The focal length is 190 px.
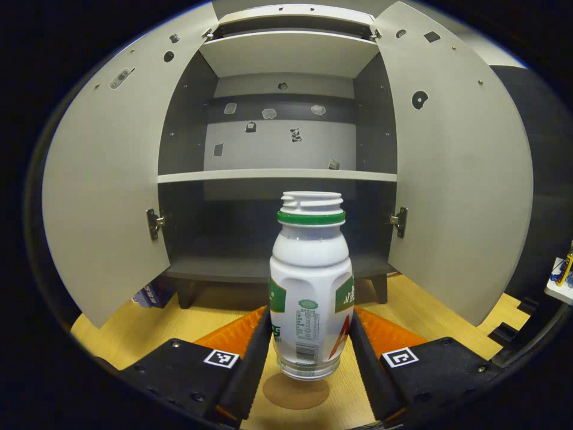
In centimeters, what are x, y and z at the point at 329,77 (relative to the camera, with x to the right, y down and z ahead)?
(13.3, -57.1, 51.3)

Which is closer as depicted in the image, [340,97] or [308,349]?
[308,349]

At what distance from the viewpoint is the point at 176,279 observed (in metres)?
0.360

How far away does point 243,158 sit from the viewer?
22.37 inches

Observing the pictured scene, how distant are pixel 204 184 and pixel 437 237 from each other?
1.947ft

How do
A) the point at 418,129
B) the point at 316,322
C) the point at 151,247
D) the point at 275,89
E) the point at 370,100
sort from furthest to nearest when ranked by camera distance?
the point at 275,89, the point at 370,100, the point at 151,247, the point at 418,129, the point at 316,322

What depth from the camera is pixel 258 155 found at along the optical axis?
0.569m

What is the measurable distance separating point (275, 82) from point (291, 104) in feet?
0.413

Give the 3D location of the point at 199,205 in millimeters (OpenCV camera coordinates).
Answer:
(-259, -33, 525)

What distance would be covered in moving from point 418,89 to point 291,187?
0.446m

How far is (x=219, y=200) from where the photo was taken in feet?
1.825

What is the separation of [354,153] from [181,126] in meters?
0.534

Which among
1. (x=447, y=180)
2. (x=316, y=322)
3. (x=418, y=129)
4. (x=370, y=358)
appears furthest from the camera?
(x=418, y=129)

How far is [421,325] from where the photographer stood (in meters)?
0.264

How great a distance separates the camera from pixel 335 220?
9.4cm

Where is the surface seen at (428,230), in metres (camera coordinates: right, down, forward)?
(0.212, 0.025, 0.228)

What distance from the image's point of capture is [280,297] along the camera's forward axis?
99 mm

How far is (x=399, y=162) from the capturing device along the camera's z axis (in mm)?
301

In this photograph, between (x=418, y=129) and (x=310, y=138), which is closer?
(x=418, y=129)

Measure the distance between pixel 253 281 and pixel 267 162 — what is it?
413 millimetres

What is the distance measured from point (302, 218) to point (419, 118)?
0.995 feet

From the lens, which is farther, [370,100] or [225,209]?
[225,209]

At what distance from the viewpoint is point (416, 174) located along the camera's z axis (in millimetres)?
254
